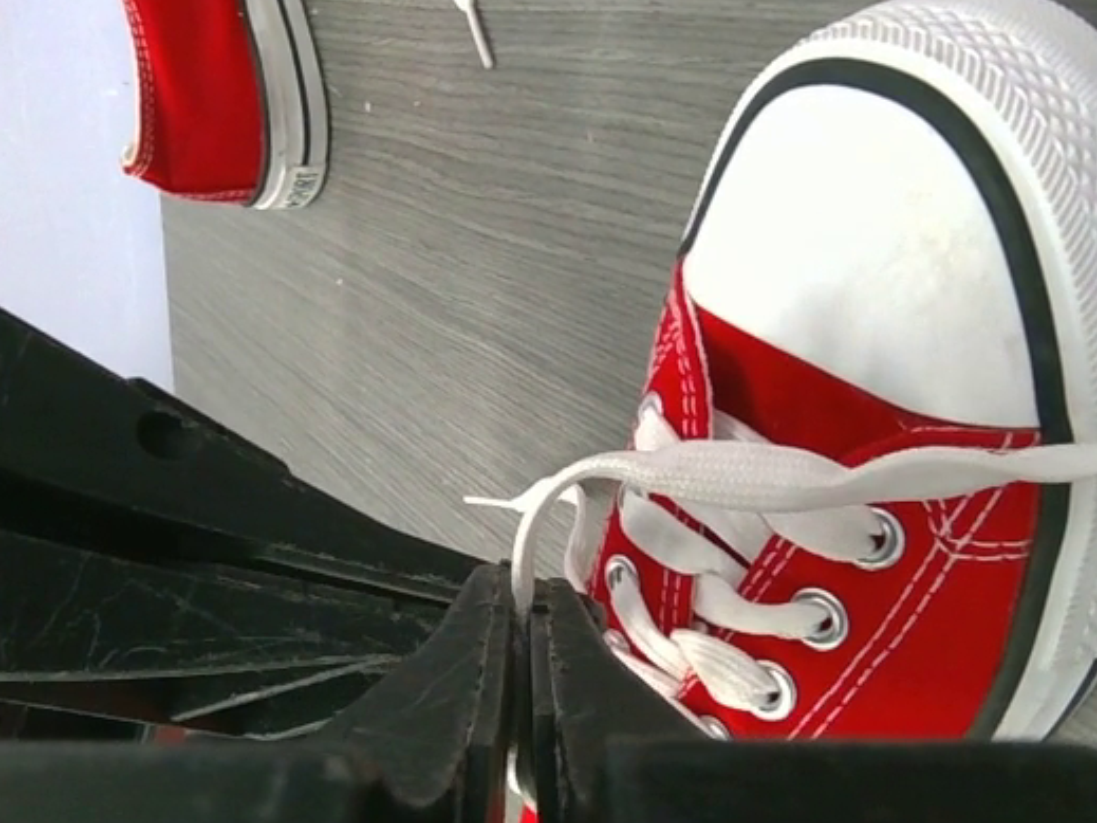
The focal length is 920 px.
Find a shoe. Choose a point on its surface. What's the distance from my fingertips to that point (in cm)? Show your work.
Where the fingertips would meet: at (520, 591), depth ~ 14.9 cm
Shoe: at (233, 108), depth ~ 33.2 cm
Forward = object depth - fingertip depth = 33.2 - 14.9 = 18.3 cm
Right of the fingertips ~ -10.9 cm
Down from the fingertips ~ -15.5 cm
Total distance = sqrt(forward**2 + right**2 + down**2) = sqrt(18.3**2 + (-10.9)**2 + (-15.5)**2) = 26.3 cm
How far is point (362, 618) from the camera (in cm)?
14.7
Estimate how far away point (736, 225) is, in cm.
14.4
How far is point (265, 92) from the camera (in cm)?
33.6
